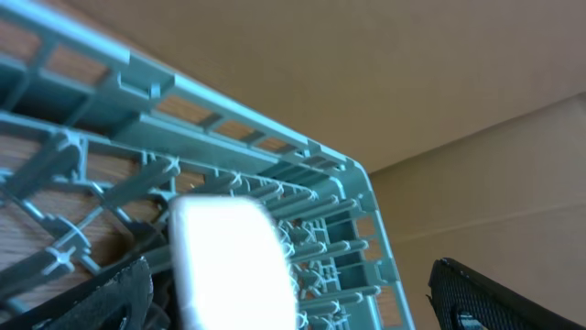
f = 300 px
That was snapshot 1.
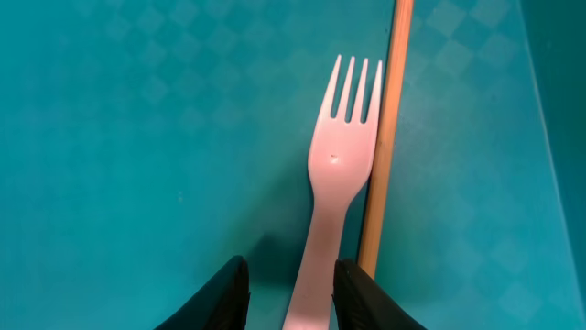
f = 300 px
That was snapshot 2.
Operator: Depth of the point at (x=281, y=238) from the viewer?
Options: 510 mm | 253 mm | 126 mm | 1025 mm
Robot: 126 mm
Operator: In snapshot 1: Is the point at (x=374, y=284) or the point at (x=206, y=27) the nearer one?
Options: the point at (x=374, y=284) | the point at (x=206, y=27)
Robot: the point at (x=206, y=27)
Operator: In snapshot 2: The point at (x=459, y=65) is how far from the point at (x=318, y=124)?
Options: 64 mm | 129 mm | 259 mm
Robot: 64 mm
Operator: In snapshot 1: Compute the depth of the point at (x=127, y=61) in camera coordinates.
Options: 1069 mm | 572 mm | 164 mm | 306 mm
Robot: 164 mm
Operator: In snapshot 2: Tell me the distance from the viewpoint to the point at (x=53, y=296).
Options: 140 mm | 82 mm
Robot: 140 mm
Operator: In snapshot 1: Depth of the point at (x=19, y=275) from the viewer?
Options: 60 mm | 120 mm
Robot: 120 mm
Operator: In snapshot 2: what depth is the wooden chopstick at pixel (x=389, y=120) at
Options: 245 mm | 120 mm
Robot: 120 mm
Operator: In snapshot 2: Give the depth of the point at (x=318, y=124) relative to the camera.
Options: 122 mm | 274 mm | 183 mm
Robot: 122 mm
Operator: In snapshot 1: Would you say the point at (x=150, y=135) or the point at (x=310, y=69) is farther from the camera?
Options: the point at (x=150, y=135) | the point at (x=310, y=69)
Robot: the point at (x=310, y=69)
